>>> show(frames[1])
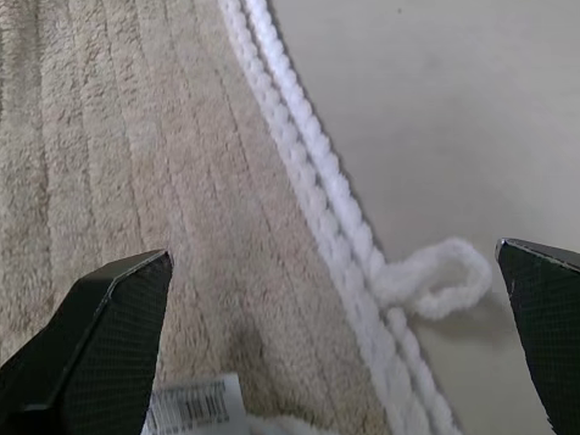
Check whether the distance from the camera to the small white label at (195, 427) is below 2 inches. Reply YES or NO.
NO

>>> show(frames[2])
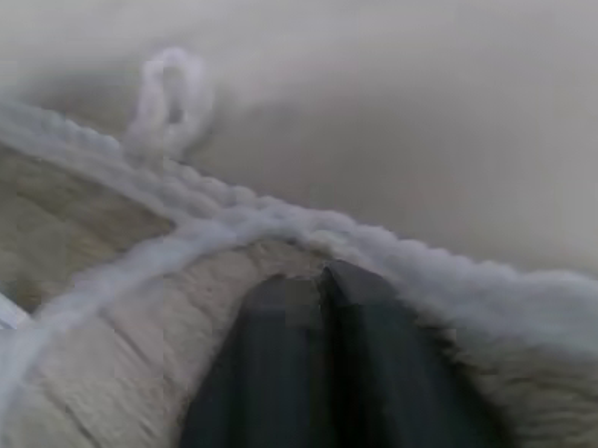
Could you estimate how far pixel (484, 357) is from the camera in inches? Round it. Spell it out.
Three inches

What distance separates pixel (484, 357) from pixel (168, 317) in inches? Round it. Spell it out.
Two inches

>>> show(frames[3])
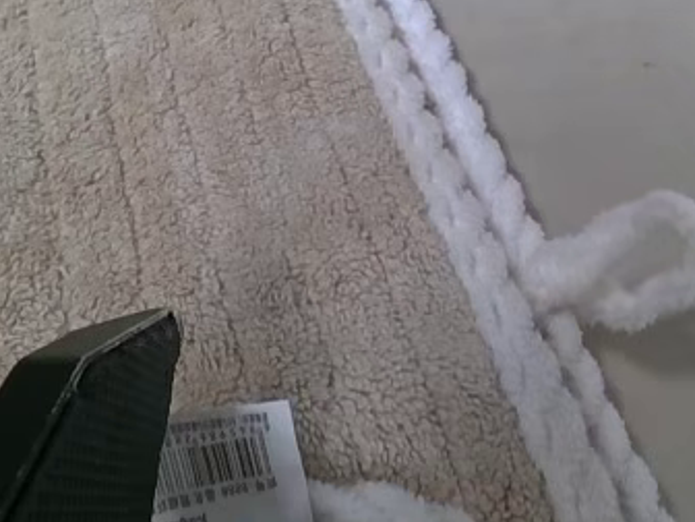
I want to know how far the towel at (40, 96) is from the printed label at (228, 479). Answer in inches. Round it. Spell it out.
Three inches

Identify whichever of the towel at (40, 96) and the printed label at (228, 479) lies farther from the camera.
The towel

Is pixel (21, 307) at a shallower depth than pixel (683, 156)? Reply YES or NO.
YES

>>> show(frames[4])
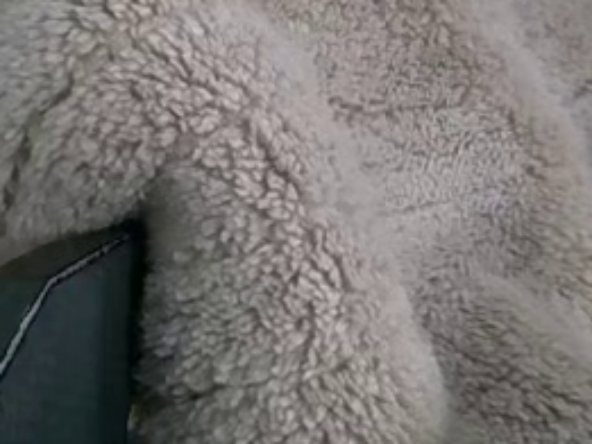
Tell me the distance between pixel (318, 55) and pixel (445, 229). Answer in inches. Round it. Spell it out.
One inch

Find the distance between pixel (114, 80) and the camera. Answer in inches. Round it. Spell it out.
Three inches

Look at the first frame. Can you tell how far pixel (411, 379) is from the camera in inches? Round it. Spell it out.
Five inches

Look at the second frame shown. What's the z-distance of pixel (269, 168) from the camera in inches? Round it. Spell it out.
Six inches

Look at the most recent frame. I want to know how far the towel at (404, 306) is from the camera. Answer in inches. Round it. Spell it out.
Four inches

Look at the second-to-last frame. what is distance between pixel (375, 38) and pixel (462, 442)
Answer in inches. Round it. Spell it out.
Three inches

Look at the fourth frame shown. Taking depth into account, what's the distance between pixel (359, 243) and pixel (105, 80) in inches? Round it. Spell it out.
One inch

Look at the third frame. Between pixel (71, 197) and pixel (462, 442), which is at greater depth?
Pixel (71, 197)

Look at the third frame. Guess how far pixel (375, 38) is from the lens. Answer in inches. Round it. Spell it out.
Seven inches

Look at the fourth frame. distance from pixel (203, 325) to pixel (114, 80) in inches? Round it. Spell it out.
One inch

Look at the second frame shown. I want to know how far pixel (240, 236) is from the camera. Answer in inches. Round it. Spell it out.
Four inches

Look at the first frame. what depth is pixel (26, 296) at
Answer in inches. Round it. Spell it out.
Five inches

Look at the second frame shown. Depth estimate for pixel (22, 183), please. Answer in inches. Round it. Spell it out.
Six inches

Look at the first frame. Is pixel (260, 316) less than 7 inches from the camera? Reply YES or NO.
YES

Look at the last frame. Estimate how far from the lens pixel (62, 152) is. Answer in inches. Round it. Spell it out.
Three inches

